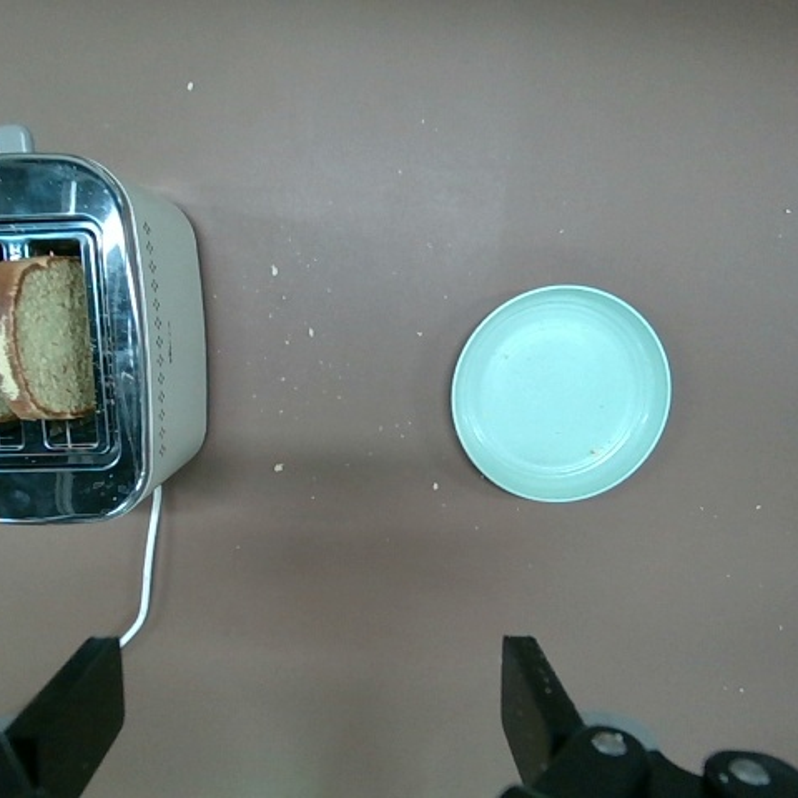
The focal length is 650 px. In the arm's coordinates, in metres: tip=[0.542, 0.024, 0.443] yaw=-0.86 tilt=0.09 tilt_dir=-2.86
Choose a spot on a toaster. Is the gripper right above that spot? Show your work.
Toaster: pixel (10, 203)
Going straight down, the gripper lands at: (362, 389)
Offset right in the image ≈ -0.218 m
Offset up in the image ≈ 0.152 m
Image right, in the arm's axes = (cos(yaw), sin(yaw)) = (cos(-0.86), sin(-0.86)) = (0.652, -0.758)
Image up, in the arm's axes = (-sin(yaw), cos(yaw)) = (0.758, 0.652)
Move = offset right · image right + offset up · image up = -0.218 · (0.652, -0.758) + 0.152 · (0.758, 0.652) = (-0.027, 0.264) m
New position = tip + move = (0.542, 0.024) + (-0.027, 0.264) = (0.515, 0.288) m
Length of the move = √((-0.027)² + 0.264²) = 0.265 m
Lined up (within 0.02 m)? 0.265 ≥ 0.02, so no
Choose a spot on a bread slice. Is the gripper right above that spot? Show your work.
Bread slice: pixel (40, 328)
Going straight down, the gripper lands at: (362, 389)
Offset right in the image ≈ -0.193 m
Offset up in the image ≈ 0.073 m
Image right, in the arm's axes = (cos(yaw), sin(yaw)) = (cos(-0.86), sin(-0.86)) = (0.652, -0.758)
Image up, in the arm's axes = (-sin(yaw), cos(yaw)) = (0.758, 0.652)
Move = offset right · image right + offset up · image up = -0.193 · (0.652, -0.758) + 0.073 · (0.758, 0.652) = (-0.071, 0.194) m
New position = tip + move = (0.542, 0.024) + (-0.071, 0.194) = (0.471, 0.218) m
Length of the move = √((-0.071)² + 0.194²) = 0.207 m
Lined up (within 0.02 m)? 0.207 ≥ 0.02, so no
